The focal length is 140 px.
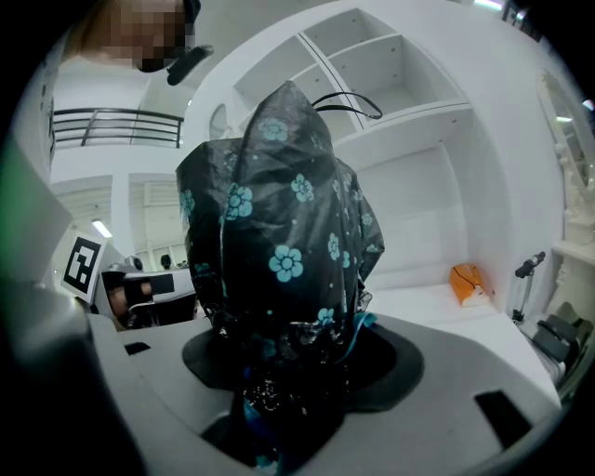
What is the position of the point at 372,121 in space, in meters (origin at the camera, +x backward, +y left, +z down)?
(-0.260, -0.176, -0.286)

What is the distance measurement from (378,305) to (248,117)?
91.3 cm

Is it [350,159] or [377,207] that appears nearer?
[350,159]

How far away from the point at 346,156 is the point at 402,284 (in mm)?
536

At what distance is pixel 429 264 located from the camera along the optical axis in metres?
0.432

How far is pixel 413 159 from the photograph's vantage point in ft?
1.335

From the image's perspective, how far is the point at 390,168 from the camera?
462mm

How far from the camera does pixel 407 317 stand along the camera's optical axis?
33.5 cm

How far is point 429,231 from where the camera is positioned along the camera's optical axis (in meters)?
0.422

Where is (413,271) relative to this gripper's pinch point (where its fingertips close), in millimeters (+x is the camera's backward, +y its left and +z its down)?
(-363, -463, 76)

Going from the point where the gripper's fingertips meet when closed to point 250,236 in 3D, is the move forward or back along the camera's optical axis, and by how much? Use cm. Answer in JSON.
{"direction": "back", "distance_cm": 5.2}

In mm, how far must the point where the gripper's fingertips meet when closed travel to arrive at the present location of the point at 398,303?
504

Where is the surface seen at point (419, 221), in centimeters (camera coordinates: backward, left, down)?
(-43.9, -45.7, -6.6)

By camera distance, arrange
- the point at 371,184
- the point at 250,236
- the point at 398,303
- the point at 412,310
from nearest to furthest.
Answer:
the point at 250,236 → the point at 412,310 → the point at 398,303 → the point at 371,184

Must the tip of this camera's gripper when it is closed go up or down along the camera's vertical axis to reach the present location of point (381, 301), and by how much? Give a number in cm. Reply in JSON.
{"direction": "down", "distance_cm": 18.5}

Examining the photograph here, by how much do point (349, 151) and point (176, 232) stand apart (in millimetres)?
4498

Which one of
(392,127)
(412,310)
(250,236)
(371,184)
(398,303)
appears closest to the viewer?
(250,236)

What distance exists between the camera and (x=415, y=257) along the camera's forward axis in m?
0.464

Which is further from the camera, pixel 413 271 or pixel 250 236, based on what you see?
pixel 413 271

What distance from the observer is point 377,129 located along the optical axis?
26.0cm

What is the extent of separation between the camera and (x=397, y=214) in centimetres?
48.2

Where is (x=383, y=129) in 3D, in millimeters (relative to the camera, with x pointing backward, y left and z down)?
(-259, -202, -264)

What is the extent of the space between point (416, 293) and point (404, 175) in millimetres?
451

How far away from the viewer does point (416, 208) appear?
0.440 m

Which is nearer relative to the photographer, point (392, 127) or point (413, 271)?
point (392, 127)

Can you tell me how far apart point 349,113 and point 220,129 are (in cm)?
64.6

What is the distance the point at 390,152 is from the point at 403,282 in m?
0.499
